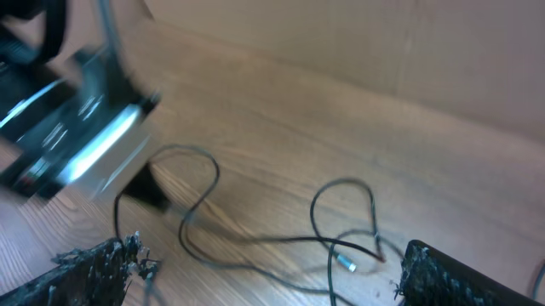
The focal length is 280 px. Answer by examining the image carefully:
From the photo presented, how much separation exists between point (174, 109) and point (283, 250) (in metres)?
0.42

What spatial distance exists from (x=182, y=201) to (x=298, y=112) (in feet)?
0.94

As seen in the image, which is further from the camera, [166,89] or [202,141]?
[166,89]

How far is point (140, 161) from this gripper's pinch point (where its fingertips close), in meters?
0.09

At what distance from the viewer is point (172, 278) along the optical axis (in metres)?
0.44

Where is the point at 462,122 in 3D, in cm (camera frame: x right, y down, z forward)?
(34.1, -5.1, 48.5)

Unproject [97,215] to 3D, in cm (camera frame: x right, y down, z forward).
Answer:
(-33.8, 12.5, 53.7)

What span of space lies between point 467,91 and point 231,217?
449 millimetres

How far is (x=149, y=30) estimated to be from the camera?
2.962 feet

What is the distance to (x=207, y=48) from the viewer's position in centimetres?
77.2

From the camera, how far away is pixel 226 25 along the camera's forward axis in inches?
28.55

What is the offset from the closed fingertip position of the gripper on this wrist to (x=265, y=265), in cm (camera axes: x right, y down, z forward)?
(-0.7, 14.0, 32.7)

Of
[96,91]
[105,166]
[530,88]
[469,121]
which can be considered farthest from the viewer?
[469,121]

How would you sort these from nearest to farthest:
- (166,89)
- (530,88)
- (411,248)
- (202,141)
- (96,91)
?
(411,248), (96,91), (530,88), (202,141), (166,89)

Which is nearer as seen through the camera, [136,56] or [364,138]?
[364,138]

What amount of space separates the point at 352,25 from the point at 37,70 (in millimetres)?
470

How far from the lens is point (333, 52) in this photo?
567mm

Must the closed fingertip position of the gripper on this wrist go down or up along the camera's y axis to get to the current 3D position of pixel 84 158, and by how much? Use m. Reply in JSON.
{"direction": "up", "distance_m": 0.032}

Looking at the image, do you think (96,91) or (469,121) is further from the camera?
(469,121)

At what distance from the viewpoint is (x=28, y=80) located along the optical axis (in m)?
0.16

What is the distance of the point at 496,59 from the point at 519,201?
0.21 m

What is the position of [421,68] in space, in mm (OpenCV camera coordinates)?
(261, -144, 472)

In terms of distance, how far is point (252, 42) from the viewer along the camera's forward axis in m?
0.71

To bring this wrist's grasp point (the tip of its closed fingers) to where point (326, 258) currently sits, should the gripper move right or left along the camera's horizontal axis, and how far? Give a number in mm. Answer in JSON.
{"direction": "right", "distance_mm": 84}

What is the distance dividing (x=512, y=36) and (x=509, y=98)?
10.4 cm

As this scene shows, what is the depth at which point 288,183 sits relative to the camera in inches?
19.33

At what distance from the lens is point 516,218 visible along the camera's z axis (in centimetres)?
38.7
